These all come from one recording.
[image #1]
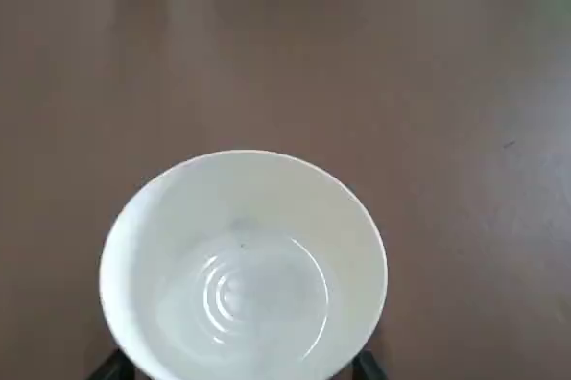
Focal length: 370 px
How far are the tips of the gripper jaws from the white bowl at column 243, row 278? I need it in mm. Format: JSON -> {"estimate_mm": 36}
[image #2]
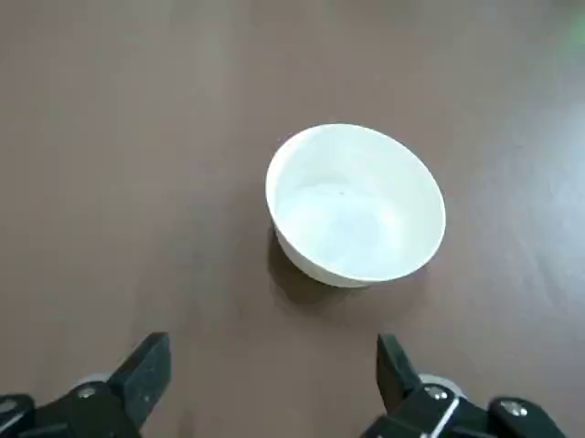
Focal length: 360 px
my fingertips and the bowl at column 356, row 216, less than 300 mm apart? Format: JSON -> {"estimate": true}
